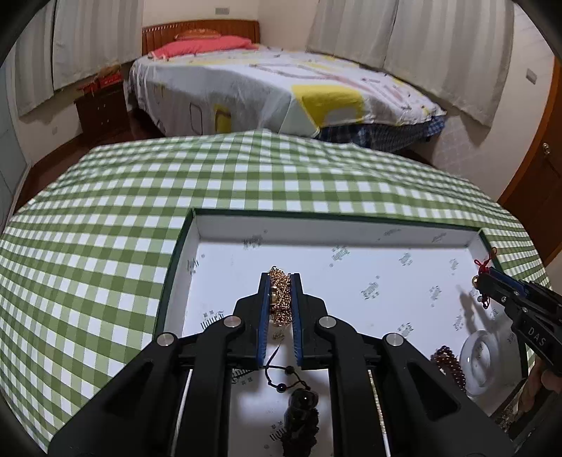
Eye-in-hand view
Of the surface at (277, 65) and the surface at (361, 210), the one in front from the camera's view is the surface at (361, 210).
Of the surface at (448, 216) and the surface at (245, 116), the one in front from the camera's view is the surface at (448, 216).
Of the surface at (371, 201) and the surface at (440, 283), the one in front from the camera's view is the surface at (440, 283).
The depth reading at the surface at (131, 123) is 1.476 metres.
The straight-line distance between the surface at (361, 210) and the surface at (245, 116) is 0.343 metres.
